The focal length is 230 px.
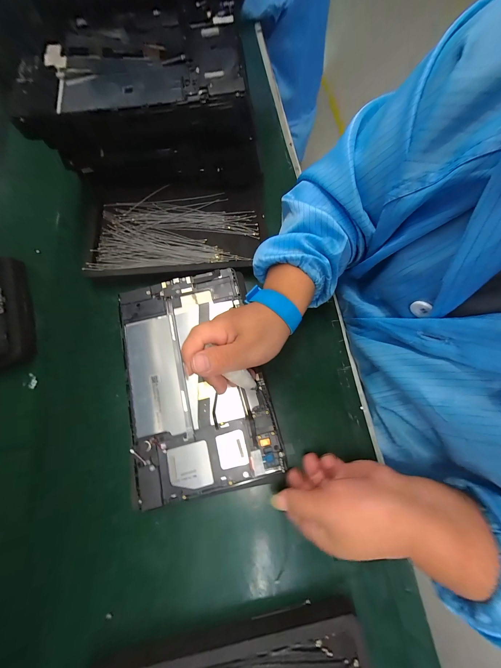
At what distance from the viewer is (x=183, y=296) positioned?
0.286 metres

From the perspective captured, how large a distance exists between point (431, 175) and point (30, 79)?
405mm

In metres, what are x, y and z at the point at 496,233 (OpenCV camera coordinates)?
(0.140, -0.058, 0.131)

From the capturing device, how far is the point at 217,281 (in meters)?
0.292

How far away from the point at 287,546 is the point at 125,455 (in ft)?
0.638

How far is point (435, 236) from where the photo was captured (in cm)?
16.7

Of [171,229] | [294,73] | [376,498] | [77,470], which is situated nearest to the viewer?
[376,498]

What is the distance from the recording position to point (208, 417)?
24.7cm

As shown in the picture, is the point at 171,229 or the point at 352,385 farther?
the point at 171,229

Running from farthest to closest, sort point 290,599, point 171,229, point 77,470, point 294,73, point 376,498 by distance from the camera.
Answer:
point 294,73 → point 171,229 → point 77,470 → point 290,599 → point 376,498

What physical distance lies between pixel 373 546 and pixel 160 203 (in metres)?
0.455

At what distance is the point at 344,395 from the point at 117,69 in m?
0.446

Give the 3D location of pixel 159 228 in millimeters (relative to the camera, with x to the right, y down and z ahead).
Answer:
(-131, -152, 332)

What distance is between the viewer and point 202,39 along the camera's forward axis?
25.3 cm

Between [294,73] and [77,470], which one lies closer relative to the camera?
[77,470]

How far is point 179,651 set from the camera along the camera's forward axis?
197 millimetres

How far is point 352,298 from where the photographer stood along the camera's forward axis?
0.273 m

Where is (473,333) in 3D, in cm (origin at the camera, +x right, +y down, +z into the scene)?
(15.0, 0.0, 15.4)

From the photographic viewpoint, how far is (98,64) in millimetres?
251

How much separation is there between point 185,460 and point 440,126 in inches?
13.01

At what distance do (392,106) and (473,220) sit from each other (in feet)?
0.375

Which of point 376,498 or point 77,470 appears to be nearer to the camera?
point 376,498

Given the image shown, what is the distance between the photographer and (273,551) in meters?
0.234
